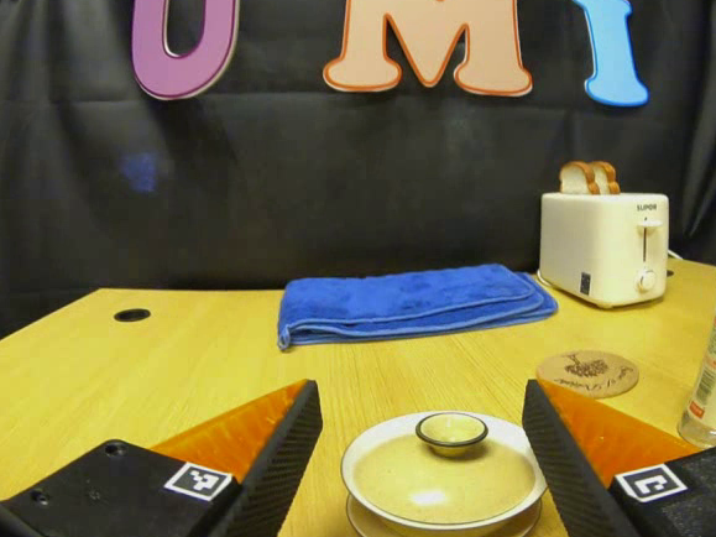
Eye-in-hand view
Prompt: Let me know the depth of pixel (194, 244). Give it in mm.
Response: 593

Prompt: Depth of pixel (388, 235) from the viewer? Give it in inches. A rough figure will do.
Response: 24

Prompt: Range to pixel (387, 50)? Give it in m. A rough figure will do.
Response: 0.51

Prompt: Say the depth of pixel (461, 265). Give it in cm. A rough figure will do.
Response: 62

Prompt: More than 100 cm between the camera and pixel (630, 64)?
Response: No

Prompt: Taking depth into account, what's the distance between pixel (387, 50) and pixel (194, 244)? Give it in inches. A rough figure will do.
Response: 18

